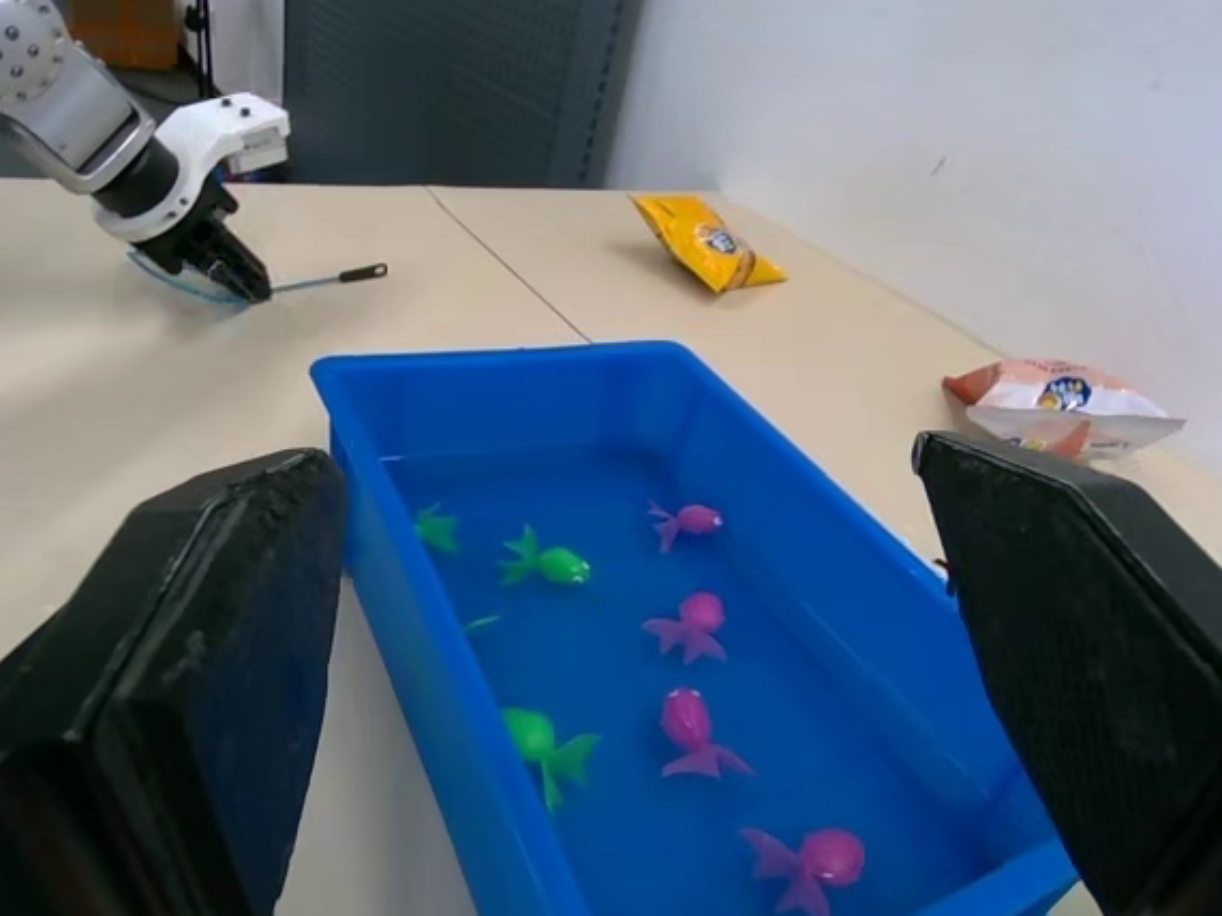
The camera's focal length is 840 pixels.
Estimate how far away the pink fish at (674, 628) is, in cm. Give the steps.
Physical span ~ 3.1 cm
Opposite edges: (643, 628), (718, 628)
Apparent span = 718 - 643 = 75 px
Depth = focal length * physical span / apparent span = 840 * 3.1 / 75 = 34.7 cm
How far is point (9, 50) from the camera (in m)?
0.37
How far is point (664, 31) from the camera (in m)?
0.97
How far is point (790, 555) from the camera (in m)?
0.35
